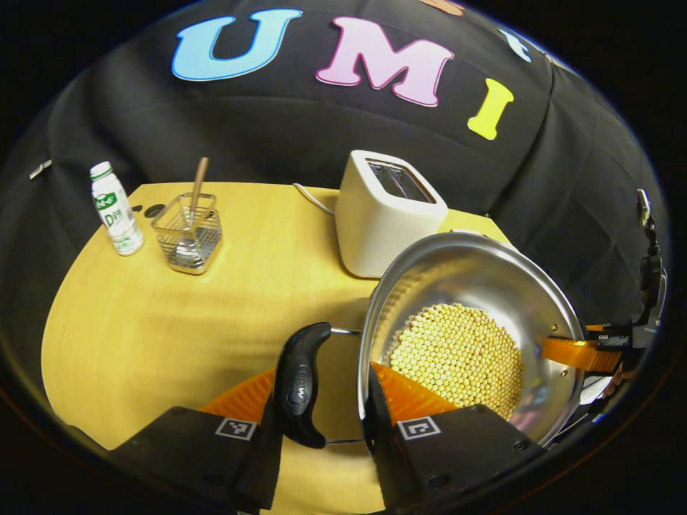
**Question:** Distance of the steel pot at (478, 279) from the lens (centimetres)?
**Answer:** 22

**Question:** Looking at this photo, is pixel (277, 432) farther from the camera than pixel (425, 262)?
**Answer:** no

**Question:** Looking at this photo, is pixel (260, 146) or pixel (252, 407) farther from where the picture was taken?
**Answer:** pixel (260, 146)

